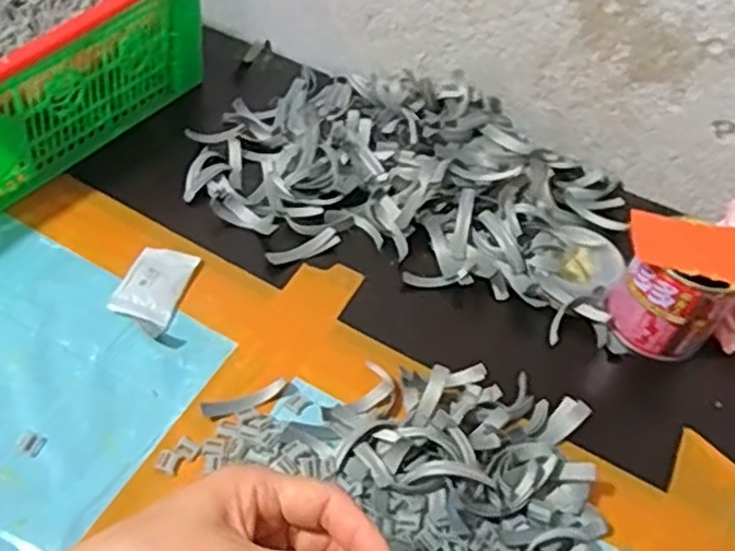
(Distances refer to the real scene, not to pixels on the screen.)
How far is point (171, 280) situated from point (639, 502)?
0.32 m

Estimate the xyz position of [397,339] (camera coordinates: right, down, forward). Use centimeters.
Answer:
(1.9, 4.3, 50.8)

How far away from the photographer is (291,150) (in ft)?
1.96

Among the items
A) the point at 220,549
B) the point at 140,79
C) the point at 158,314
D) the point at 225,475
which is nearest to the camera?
the point at 220,549

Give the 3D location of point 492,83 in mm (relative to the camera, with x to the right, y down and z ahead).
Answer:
(101, -158, 642)

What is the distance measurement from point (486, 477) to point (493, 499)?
12 millimetres

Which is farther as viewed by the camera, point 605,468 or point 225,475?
point 605,468

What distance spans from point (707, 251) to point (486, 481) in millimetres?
203

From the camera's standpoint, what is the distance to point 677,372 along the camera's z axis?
544mm

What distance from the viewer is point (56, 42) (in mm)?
483

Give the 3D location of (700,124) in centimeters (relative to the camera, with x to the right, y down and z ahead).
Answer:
(24.3, -11.1, 58.5)

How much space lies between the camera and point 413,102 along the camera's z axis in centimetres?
60.9

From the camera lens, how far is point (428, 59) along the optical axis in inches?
25.77

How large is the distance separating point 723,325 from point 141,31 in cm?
46.5

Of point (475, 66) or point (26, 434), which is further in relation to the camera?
point (475, 66)

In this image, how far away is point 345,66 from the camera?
69.5cm

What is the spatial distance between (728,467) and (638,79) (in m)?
0.29

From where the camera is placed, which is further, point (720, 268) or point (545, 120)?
point (545, 120)

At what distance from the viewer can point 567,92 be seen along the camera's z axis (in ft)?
2.03

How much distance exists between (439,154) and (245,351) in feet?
0.71

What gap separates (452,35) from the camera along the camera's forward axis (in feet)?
2.06

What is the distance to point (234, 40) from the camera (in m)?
0.72

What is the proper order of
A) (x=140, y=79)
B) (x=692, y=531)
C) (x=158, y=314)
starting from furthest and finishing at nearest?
(x=140, y=79), (x=158, y=314), (x=692, y=531)
